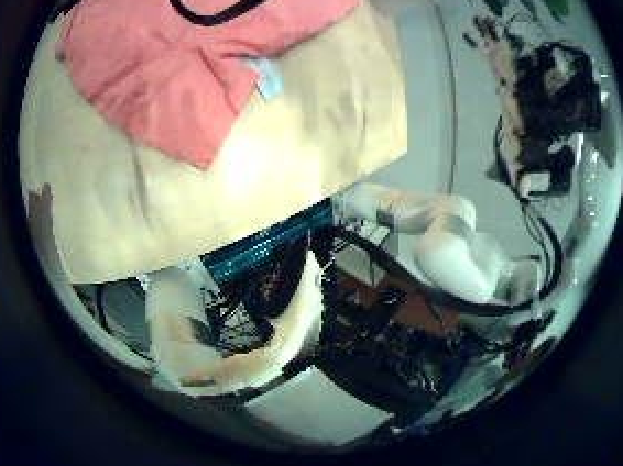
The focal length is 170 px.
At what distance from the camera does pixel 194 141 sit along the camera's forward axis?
0.15m

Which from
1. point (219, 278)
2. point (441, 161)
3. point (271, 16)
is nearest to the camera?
point (271, 16)

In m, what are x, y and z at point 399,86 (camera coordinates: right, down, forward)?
(0.322, -0.474, 0.373)

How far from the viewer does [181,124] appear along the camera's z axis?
13.3 cm

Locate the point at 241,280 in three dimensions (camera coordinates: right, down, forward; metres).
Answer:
(-0.151, 0.115, 0.378)

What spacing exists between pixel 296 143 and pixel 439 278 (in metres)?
0.33

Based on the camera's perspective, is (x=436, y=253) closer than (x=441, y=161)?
Yes

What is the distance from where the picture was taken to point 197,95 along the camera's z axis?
12.4cm

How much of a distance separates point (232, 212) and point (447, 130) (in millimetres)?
1124

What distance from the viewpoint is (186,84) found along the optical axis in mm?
110

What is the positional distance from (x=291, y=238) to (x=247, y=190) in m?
0.19

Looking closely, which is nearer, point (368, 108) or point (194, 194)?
point (194, 194)

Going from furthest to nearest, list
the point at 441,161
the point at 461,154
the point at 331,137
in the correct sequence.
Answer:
1. the point at 441,161
2. the point at 461,154
3. the point at 331,137

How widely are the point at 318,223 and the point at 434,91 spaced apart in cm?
99.2

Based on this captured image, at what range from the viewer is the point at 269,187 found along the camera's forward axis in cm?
26.4

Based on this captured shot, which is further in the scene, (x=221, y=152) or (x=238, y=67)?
(x=221, y=152)

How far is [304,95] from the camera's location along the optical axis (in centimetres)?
21.4

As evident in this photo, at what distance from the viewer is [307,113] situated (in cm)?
23.5

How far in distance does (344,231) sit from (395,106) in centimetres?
43.9

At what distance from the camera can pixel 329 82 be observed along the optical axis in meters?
0.22

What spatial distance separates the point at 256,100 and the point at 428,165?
44.09 inches

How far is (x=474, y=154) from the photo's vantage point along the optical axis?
63.7 centimetres

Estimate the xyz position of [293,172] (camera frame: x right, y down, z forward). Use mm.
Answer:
(-32, -102, 278)
